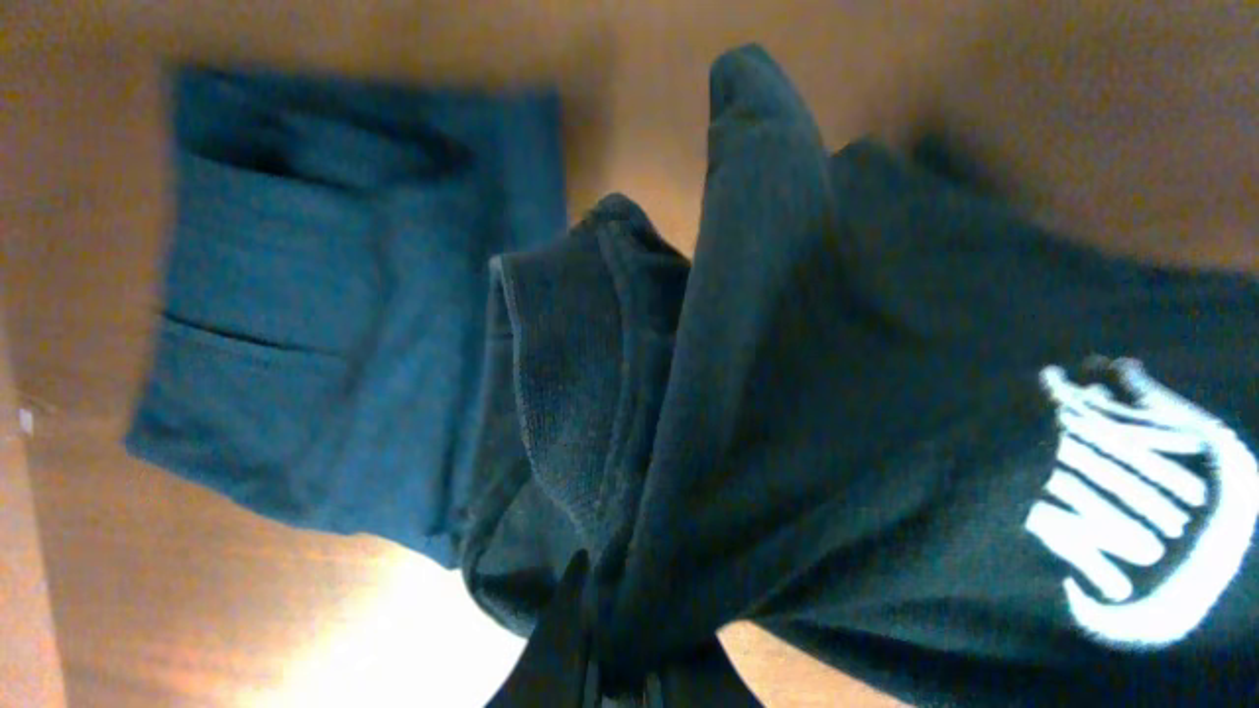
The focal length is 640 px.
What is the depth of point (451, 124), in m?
0.347
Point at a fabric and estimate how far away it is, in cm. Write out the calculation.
Location: (360, 187)
Opposite edges: (320, 527), (378, 84)
Apparent size = sqrt((378 - 320)**2 + (527 - 84)**2) = 447 px
Actual size ~ 26.0 cm
Distance from the camera = focal length * actual size / apparent size = 640 * 26.0 / 447 = 37.2 cm
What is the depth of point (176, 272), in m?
0.372
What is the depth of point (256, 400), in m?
0.385
